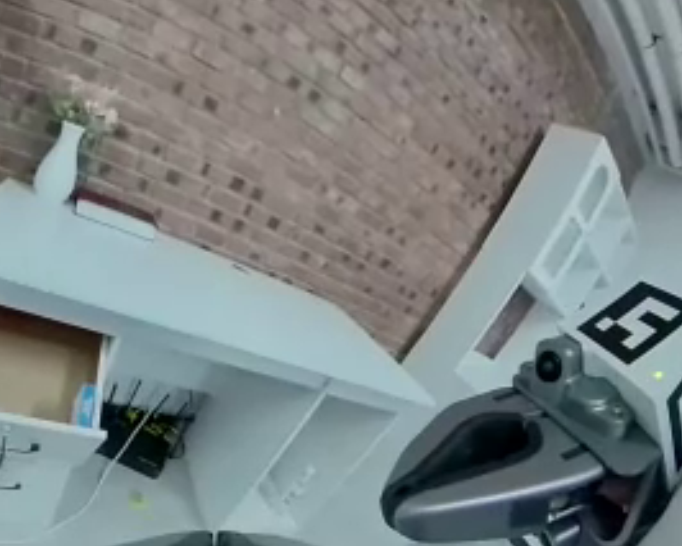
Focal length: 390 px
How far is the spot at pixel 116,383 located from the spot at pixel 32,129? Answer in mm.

Around 901 millimetres, point to point.

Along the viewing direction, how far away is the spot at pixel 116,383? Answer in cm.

Looks like 118.6 centimetres.

